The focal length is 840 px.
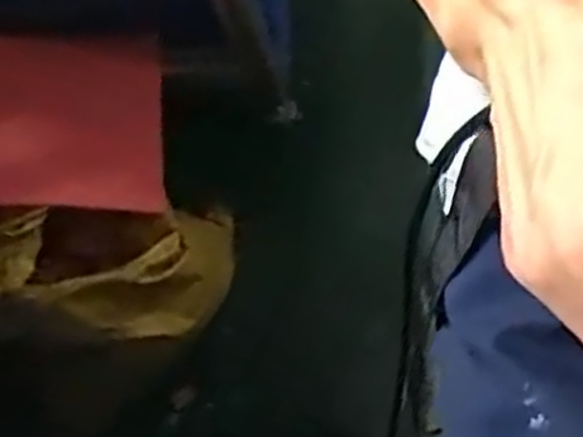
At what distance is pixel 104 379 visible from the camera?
101.5 cm

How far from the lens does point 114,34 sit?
116.3 cm

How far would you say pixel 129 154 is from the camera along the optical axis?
1.199 meters

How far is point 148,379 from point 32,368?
0.137 meters

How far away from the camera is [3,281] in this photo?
0.932 meters

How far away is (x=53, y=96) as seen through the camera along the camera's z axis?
108.7 cm

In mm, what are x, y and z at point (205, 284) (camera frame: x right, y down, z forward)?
(-90, 71, 1016)

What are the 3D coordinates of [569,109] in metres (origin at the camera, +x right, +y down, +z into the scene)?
(0.068, -0.026, 0.196)

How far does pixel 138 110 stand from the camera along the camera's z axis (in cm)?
121.2

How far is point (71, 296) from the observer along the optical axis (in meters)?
0.911

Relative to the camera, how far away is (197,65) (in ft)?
3.916

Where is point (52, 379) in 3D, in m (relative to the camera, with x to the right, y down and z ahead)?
(-0.238, 0.161, 0.974)

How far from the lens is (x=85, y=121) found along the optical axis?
1130mm
